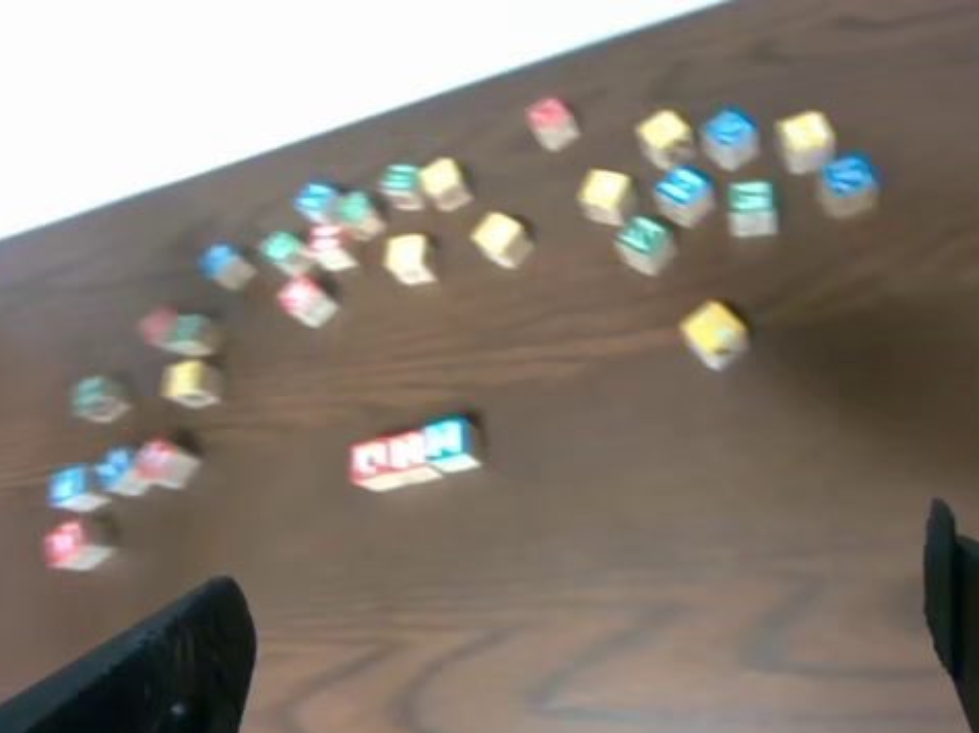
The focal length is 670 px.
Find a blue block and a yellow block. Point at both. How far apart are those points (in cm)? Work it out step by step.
Blue block: pixel (847, 174), depth ≈ 48.5 cm
Yellow block: pixel (709, 327), depth ≈ 46.8 cm
Difference in the image plane ≈ 15.4 cm
Depth difference = 48.5 - 46.8 = 1.7 cm
Total distance = sqrt(difference in the image plane^2 + depth difference^2) = sqrt(15.4^2 + 1.7^2) = 15.5 cm
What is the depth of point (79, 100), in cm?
67.5
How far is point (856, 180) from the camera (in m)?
0.482
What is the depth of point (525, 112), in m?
0.651
